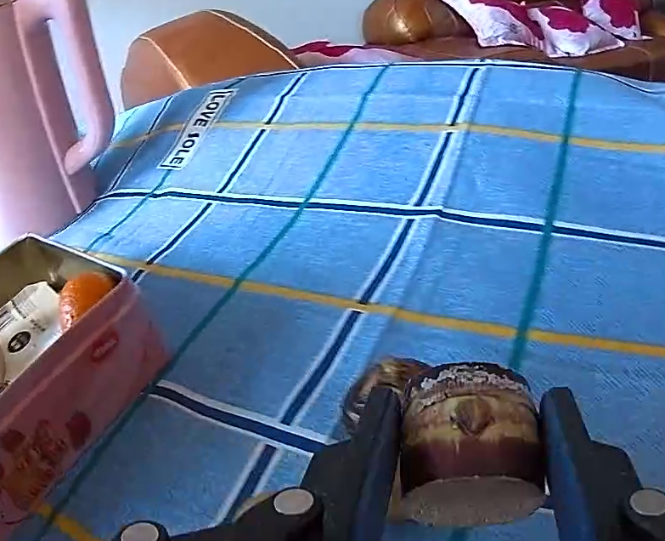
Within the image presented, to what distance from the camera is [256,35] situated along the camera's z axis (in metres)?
1.173

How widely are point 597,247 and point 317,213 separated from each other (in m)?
0.167

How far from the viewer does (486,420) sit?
0.100 metres

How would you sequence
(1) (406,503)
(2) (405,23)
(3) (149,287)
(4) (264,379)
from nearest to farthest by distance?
(1) (406,503)
(4) (264,379)
(3) (149,287)
(2) (405,23)

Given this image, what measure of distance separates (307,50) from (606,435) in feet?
6.218

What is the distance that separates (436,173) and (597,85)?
135 mm

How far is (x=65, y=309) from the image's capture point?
0.746 feet

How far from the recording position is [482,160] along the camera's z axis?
30.8 centimetres

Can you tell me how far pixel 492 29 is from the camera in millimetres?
1975

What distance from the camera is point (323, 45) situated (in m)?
1.868

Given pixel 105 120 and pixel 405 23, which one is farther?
pixel 405 23

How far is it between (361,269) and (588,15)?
9.157 feet

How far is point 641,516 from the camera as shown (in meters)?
0.062

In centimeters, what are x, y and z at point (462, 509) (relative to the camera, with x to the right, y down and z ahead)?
(2.6, 5.2, 10.3)

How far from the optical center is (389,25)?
7.291ft

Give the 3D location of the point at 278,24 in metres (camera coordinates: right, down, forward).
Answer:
(-0.307, -1.138, 2.266)

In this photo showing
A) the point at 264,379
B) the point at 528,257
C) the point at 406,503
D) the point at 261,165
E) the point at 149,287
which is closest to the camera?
the point at 406,503

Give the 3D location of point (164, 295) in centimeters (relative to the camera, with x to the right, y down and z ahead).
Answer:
(-9.9, 1.4, 29.4)

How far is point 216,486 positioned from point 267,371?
0.197 feet

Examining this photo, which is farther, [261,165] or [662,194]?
[261,165]

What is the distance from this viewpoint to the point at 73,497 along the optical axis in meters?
0.186

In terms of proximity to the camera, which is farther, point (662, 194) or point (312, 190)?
point (312, 190)

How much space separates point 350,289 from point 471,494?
16.8cm
